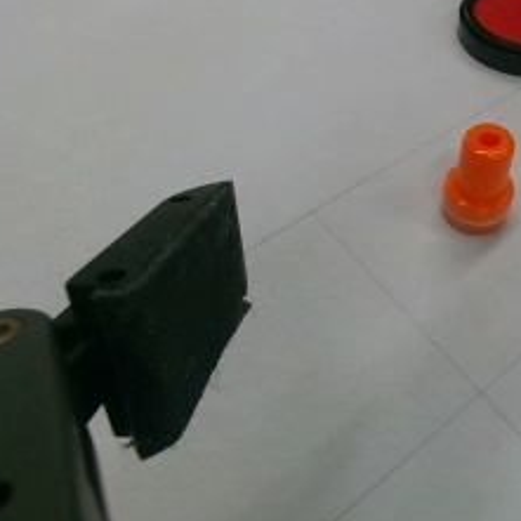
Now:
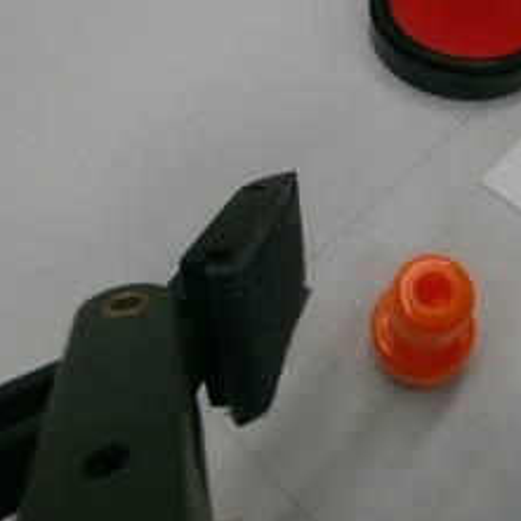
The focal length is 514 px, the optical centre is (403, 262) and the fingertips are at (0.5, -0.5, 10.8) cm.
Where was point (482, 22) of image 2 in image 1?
out of view
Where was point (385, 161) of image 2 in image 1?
[460, 106]
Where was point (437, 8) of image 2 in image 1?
[507, 13]
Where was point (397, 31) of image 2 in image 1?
[476, 25]
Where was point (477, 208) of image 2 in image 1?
out of view
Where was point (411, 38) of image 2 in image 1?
[486, 29]
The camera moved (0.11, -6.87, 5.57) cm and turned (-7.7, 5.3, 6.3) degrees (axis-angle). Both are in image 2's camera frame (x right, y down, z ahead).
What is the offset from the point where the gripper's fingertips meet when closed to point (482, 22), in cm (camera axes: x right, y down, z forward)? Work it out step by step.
Match in image 1: out of view, so can't triangulate
Depth ≈ 17.5 cm
Right of the camera = (x - centre x) * depth / focal length = (482 - 403) * 17.5 / 514 = 2.7 cm
Down from the camera = (y - centre y) * depth / focal length = (22 - 262) * 17.5 / 514 = -8.2 cm
From the fingertips = (right, down, depth) - fingertips = (2.7, -8.2, 17.5) - (0.5, -0.5, 10.8) = (2.2, -7.7, 6.7) cm
Is that point where the fingertips would close? no
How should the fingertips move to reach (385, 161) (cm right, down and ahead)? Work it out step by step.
Match in image 1: (460, 106)
Lens distortion: small
With the camera's turn undone = (460, 106) rotated by (7.7, -5.3, -6.3) degrees = (392, 25)
Disparity in y = 25 - 161 = -136 px
Pixels from centre = 25 - 262 = -237 px
Depth = (focal length * move down - pixels from centre * move ahead) / disparity = (514 * (-6.87) - (-237) * 5.57) / (-136) = (-3531.18 - (-1320.09)) / (-136) = -2211.09 / (-136) = 16.3 cm
Right of the camera = (x - centre x) * depth / focal length = (385 - 403) * 16.3 / 514 = -0.6 cm
Down from the camera = (y - centre y) * depth / focal length = (161 - 262) * 16.3 / 514 = -3.2 cm
From the fingertips = (right, down, depth) - fingertips = (-0.6, -3.2, 16.3) - (0.5, -0.5, 10.8) = (-1.1, -2.7, 5.5) cm
Is that point where the fingertips would close? no
